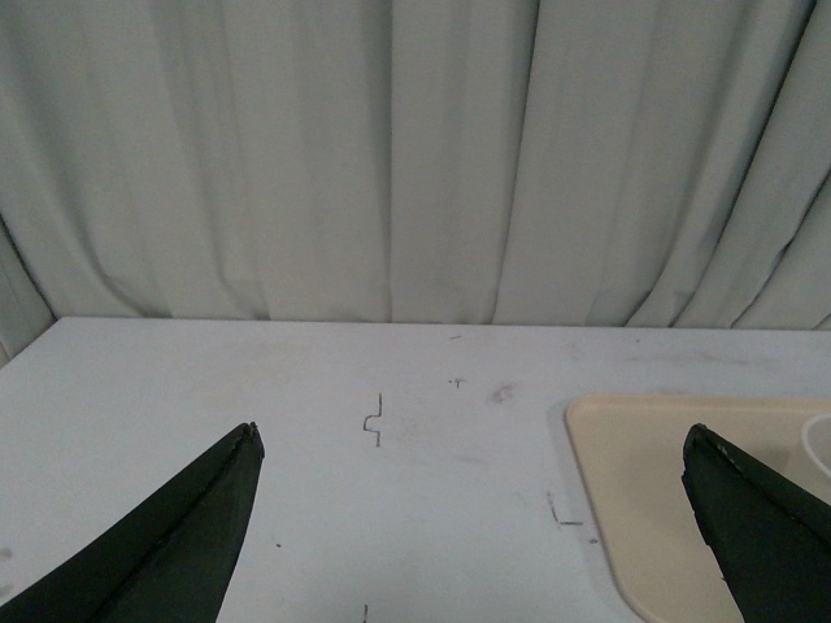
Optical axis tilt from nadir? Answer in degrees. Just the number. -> 60
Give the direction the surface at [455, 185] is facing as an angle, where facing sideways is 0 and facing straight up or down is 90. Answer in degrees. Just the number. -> 8
